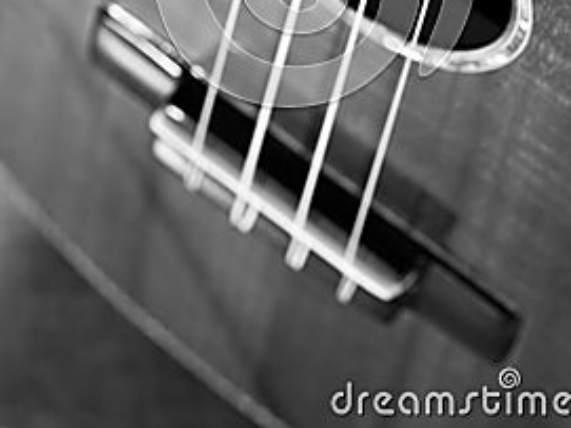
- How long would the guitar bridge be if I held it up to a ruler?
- 10.0 cm.
